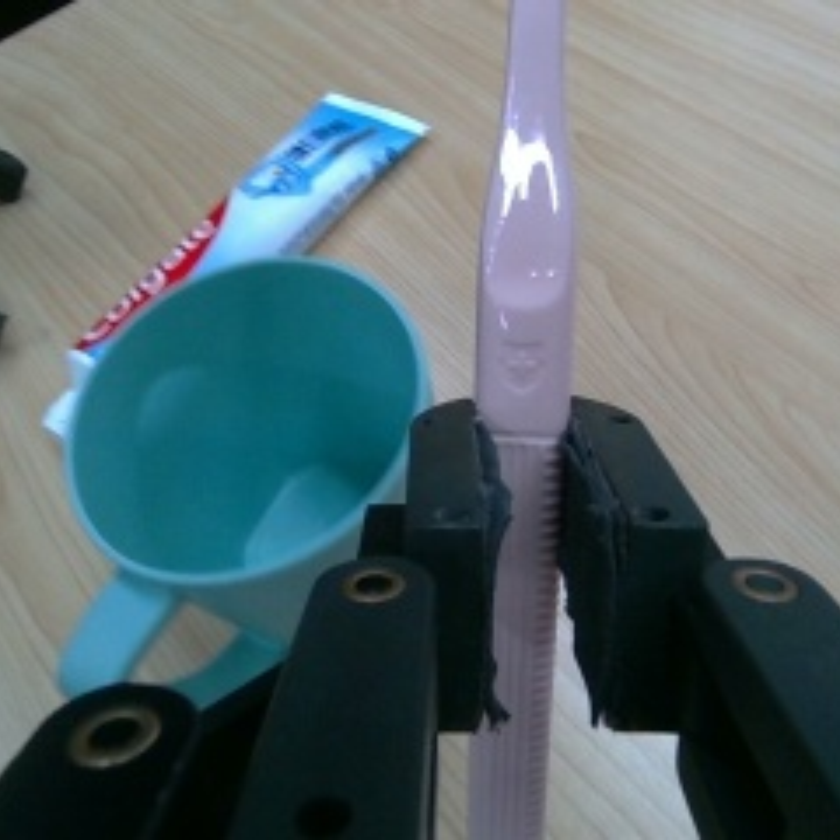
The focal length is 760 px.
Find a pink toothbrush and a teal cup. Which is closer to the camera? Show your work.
Pink toothbrush: at (519, 264), depth ≈ 9.3 cm
Teal cup: at (243, 435), depth ≈ 23.3 cm
Depths: 9.3 < 23.3
Closer: pink toothbrush
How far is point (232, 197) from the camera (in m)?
0.321
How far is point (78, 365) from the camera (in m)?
0.276
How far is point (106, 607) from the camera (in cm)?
16.6
